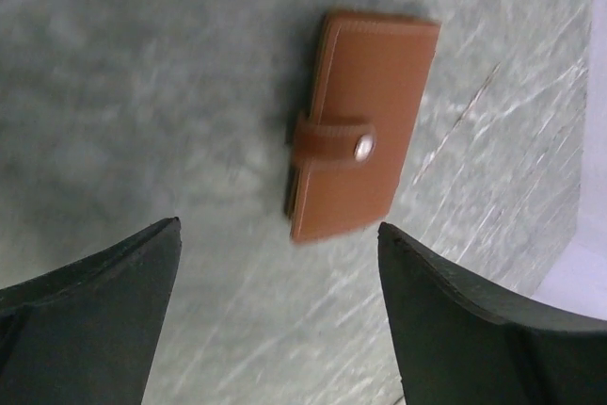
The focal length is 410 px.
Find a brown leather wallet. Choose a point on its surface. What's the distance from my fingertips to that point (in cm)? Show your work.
Where the fingertips would meet: at (277, 229), depth ≈ 14.9 cm
Brown leather wallet: at (352, 136), depth ≈ 17.4 cm
Forward = object depth − fingertip depth = 17.4 − 14.9 = 2.5 cm
Right of the fingertips ≈ 3.1 cm
Down from the fingertips ≈ -3.7 cm
Straight-line distance = √(forward² + right² + down²) = √(2.5² + 3.1² + (-3.7)²) = 5.4 cm
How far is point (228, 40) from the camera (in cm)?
14.1
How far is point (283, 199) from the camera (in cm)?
20.0
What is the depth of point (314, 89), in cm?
16.2
